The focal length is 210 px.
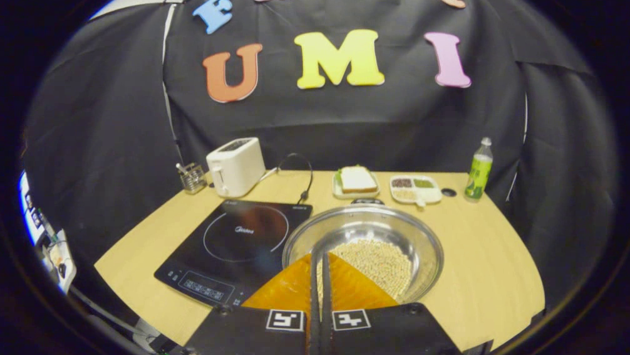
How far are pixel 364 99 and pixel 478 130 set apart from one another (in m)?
0.56

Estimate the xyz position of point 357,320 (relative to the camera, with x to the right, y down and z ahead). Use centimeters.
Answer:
(1.7, 6.6, 6.1)

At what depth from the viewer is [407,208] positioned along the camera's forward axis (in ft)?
1.68

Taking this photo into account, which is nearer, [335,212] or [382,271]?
[382,271]

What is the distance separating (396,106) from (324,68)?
0.35 m

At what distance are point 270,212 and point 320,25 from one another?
0.86 meters

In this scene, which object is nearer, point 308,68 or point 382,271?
point 382,271

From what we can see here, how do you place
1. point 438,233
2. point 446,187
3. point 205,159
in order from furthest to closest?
1. point 205,159
2. point 446,187
3. point 438,233

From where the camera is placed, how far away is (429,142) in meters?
0.76

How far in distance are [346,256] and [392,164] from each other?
0.59 m

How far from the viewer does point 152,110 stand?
0.73 m

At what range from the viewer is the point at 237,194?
24.66 inches

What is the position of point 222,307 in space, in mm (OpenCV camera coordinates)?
(-41, 65, 65)

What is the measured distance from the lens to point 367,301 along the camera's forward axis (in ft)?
0.27

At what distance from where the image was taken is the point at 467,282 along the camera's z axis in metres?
0.25

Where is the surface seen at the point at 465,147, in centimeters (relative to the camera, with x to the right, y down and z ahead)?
(68.2, -15.5, 72.0)

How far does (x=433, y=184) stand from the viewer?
23.08 inches

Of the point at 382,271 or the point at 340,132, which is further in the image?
the point at 340,132

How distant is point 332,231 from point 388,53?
77.9 centimetres

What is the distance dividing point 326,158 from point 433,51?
28.91 inches

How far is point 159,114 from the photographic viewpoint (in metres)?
0.75

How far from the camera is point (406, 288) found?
10.71 inches

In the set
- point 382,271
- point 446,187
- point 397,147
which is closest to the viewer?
point 382,271
